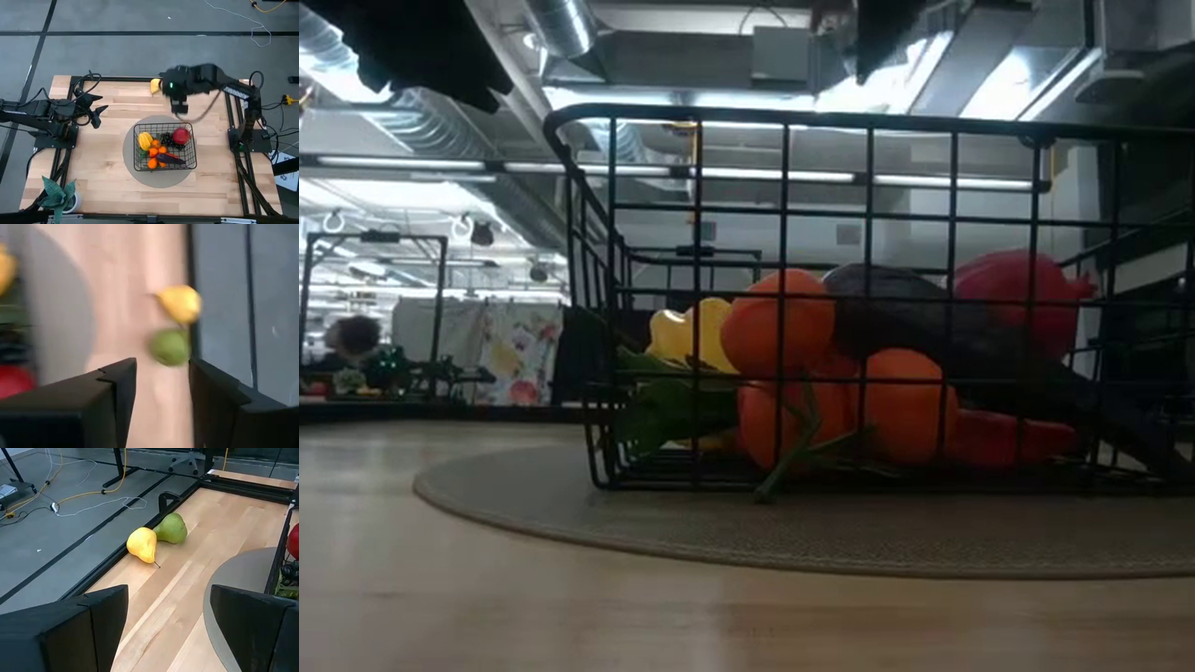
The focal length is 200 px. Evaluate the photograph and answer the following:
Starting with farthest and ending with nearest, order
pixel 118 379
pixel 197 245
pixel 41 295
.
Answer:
pixel 197 245 > pixel 41 295 > pixel 118 379

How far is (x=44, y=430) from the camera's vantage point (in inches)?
1.41

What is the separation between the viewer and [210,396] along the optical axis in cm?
8.0

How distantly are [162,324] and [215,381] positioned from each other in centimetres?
35.7

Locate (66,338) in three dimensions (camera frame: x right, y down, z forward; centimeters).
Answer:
(-14.4, 0.4, 34.3)

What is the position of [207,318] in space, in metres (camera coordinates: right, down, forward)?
(0.133, -0.041, 0.480)

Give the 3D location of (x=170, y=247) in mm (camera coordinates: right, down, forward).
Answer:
(44, -187, 431)

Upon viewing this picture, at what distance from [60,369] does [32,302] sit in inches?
4.80

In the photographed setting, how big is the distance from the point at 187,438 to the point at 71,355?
327mm

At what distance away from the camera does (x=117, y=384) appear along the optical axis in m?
0.068

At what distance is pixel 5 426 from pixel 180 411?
1.509 ft

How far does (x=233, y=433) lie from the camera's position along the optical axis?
0.062 meters

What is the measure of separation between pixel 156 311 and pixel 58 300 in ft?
0.633

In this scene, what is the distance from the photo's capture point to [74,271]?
0.348 m

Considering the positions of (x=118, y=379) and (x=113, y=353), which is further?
(x=113, y=353)

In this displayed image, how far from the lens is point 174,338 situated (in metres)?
0.376

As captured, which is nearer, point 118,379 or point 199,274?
point 118,379

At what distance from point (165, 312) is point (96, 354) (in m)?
0.169

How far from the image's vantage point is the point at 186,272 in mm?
451

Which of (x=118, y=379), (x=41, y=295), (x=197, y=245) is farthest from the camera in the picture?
(x=197, y=245)

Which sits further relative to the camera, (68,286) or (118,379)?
(68,286)

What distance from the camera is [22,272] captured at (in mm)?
311

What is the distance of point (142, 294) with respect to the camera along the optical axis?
410 millimetres
